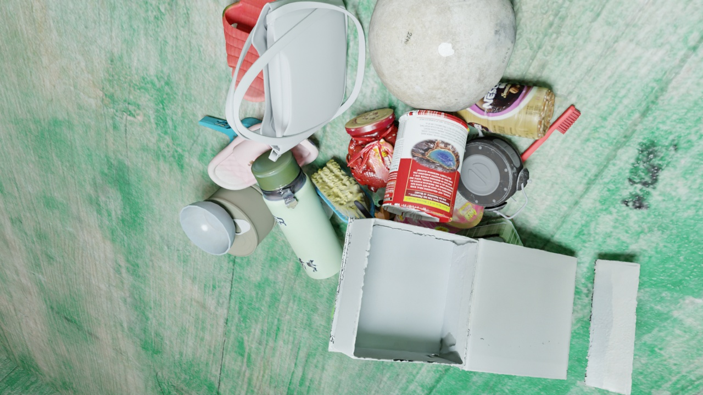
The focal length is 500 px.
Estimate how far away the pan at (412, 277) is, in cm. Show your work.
Edge pixels: (338, 288), (484, 289)
Physical size across the line of sight ≈ 21.5 cm
Size in the image = √((484 - 338)² + (289 - 288)²) = 146 px
Distance = focal length × physical size / size in the image = 500 × 21.5 / 146 = 73.6 cm
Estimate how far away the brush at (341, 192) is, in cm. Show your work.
Edge pixels: (326, 163), (372, 217)
Physical size across the line of sight ≈ 10.7 cm
Size in the image = √((372 - 326)² + (217 - 163)²) = 71 px
Distance = focal length × physical size / size in the image = 500 × 10.7 / 71 = 75.4 cm
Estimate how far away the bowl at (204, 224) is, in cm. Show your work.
Edge pixels: (181, 225), (235, 226)
Physical size across the line of sight ≈ 9.5 cm
Size in the image = √((235 - 181)² + (226 - 225)²) = 54 px
Distance = focal length × physical size / size in the image = 500 × 9.5 / 54 = 88.0 cm
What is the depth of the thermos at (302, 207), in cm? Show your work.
Edge pixels: (265, 152), (335, 274)
Physical size across the line of sight ≈ 22.1 cm
Size in the image = √((335 - 265)² + (274 - 152)²) = 141 px
Distance = focal length × physical size / size in the image = 500 × 22.1 / 141 = 78.4 cm
